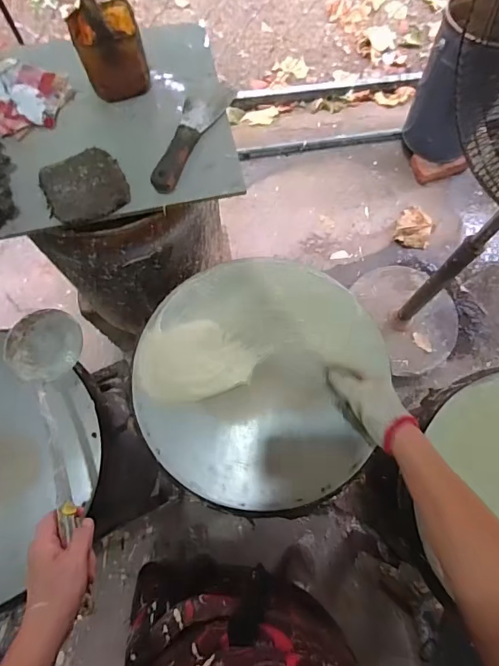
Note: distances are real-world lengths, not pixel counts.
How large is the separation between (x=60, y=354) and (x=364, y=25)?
7.734 ft

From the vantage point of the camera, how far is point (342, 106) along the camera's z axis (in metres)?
1.922

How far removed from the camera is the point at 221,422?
0.622m

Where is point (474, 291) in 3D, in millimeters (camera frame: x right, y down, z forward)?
(905, -162, 1645)

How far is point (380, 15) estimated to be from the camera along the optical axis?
2177 mm

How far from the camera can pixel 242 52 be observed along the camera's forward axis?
2.047 m

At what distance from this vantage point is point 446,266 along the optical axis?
1.095 meters

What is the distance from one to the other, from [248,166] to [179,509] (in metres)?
1.352

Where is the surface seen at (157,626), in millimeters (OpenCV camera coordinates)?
(-116, 376, 522)

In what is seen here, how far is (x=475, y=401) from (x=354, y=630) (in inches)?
39.51

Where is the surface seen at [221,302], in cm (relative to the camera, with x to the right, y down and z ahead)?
(-4.2, -4.6, 66.9)

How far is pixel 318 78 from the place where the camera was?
204.1 centimetres

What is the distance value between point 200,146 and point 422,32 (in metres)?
2.113

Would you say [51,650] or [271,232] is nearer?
[51,650]

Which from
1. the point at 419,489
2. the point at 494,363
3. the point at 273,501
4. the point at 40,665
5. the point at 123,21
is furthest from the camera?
the point at 494,363

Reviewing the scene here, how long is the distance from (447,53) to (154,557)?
1.963 metres

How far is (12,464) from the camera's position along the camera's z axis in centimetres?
60.8

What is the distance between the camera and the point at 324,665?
11.24 inches

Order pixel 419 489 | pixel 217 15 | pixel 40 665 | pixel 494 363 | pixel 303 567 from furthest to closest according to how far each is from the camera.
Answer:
1. pixel 217 15
2. pixel 494 363
3. pixel 303 567
4. pixel 419 489
5. pixel 40 665

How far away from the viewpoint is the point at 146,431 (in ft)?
2.033

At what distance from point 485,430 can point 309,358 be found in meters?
0.286

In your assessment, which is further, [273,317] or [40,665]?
[273,317]

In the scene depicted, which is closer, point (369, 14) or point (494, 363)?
point (494, 363)
